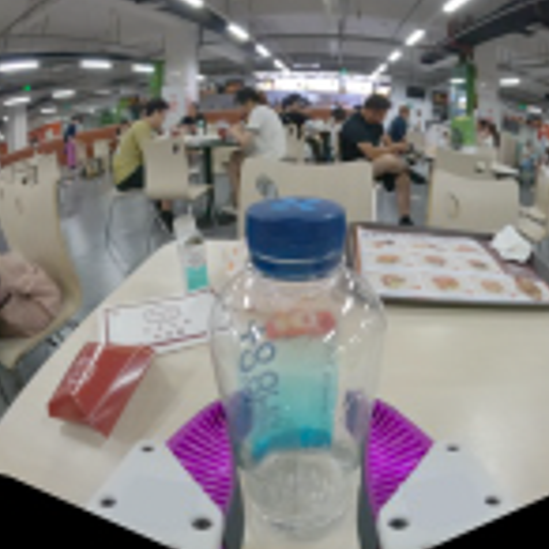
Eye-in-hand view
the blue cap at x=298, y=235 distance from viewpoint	0.079 m
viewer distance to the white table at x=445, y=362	0.318 m
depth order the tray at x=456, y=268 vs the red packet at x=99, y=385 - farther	the tray
